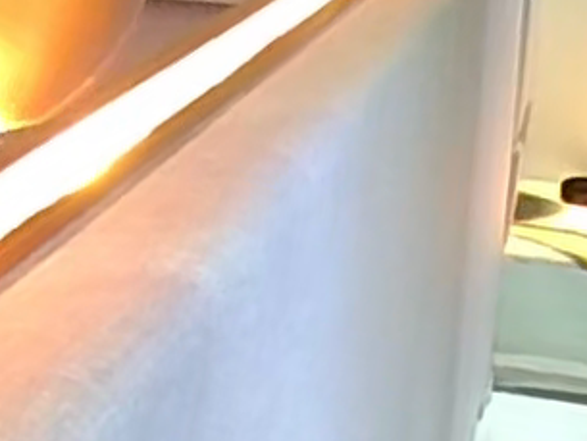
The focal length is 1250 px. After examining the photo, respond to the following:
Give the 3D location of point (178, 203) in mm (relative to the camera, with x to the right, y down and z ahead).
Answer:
(-39, -6, 420)

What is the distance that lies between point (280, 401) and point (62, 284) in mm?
142

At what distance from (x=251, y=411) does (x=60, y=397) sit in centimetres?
14.0

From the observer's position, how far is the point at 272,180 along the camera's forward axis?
0.47 meters

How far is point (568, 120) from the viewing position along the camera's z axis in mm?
1950

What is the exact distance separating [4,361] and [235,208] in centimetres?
13.2

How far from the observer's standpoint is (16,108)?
0.32 m

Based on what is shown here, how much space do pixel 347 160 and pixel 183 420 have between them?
214mm

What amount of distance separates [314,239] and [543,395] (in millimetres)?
1431

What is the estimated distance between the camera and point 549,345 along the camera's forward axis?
186.5 cm

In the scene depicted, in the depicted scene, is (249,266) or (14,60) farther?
(249,266)

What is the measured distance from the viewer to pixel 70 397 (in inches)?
11.78

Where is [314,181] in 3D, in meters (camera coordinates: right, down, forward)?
(0.009, -0.016, 0.503)

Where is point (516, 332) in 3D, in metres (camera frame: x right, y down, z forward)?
(0.331, 0.165, 1.866)

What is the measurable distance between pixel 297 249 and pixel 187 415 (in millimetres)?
131

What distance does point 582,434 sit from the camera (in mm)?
1785

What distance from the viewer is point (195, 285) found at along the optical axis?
37.2 centimetres

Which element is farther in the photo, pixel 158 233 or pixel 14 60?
pixel 158 233

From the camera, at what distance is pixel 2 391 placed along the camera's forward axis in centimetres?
29.6

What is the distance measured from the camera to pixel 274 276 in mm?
445
